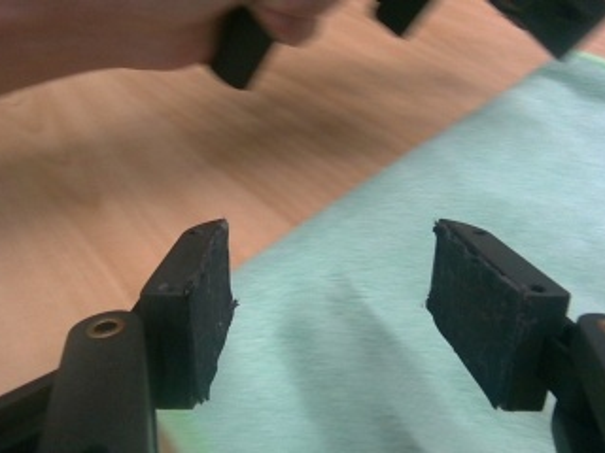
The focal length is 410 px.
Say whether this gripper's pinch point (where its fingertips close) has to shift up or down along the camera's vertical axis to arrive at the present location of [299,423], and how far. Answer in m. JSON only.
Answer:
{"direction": "down", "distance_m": 0.053}

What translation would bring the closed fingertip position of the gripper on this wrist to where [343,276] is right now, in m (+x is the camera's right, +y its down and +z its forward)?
(0.008, 0.012, 0.038)

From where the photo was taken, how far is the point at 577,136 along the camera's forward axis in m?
0.187

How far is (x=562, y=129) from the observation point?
7.49 inches

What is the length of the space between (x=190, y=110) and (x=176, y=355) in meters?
0.187

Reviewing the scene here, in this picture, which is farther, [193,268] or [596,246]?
[596,246]

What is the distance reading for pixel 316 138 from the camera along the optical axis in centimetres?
20.6

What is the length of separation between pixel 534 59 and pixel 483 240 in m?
0.209

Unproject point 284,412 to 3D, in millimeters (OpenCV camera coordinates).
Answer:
(-5, 57, 125)

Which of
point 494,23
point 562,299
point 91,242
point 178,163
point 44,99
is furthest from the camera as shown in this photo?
point 494,23

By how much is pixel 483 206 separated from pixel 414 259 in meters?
0.040

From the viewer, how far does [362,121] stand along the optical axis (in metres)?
0.213

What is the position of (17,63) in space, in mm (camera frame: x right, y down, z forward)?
(-103, -59, 145)

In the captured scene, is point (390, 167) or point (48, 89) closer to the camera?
point (390, 167)

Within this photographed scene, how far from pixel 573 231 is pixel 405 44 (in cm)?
16.3

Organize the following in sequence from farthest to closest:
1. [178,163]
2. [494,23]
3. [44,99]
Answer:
[494,23] → [44,99] → [178,163]

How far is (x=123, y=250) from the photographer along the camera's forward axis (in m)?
0.169

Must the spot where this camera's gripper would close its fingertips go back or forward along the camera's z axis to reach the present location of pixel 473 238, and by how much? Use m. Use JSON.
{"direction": "back", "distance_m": 0.025}

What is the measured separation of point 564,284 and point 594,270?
17mm

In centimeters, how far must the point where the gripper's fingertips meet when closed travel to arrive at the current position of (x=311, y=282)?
4.0

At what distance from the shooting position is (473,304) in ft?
0.268

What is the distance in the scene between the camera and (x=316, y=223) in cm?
16.8

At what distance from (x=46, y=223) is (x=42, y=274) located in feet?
0.095

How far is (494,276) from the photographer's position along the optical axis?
0.075 metres

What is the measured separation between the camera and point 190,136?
0.702 feet

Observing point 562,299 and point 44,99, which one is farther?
point 44,99

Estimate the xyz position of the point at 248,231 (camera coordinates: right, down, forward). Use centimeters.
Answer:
(-2.2, 0.2, 17.1)
